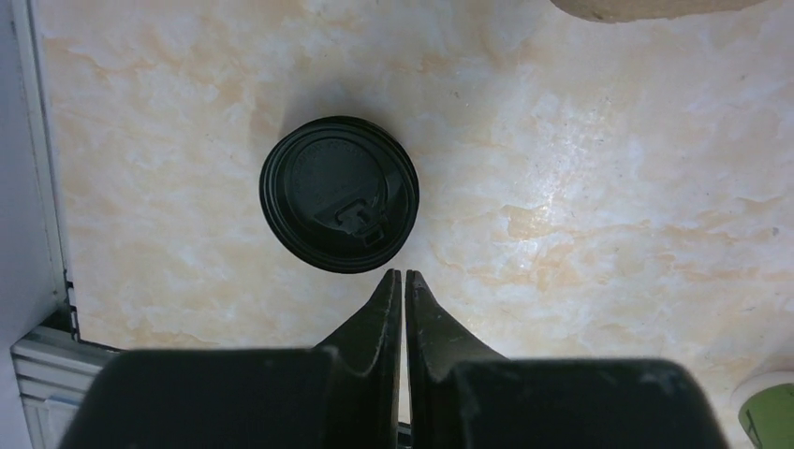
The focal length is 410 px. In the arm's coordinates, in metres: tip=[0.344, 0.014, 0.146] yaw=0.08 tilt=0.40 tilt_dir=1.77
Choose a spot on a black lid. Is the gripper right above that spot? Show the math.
Black lid: at (337, 180)
Going straight down, the gripper lands at: (412, 179)
Offset right in the image ≈ -0.045 m
Offset up in the image ≈ 0.000 m
Image right, in the arm's axes = (cos(yaw), sin(yaw)) = (cos(0.08), sin(0.08)) = (0.997, 0.080)
Image up, in the arm's axes = (-sin(yaw), cos(yaw)) = (-0.080, 0.997)
Move = offset right · image right + offset up · image up = -0.045 · (0.997, 0.080) + 0.000 · (-0.080, 0.997) = (-0.045, -0.004) m
Target = tip + move = (0.344, 0.014) + (-0.045, -0.004) = (0.299, 0.010) m
Length of the move = √((-0.045)² + (-0.004)²) = 0.045 m
Lined up (within 0.02 m)? 0.045 ≥ 0.02, so no
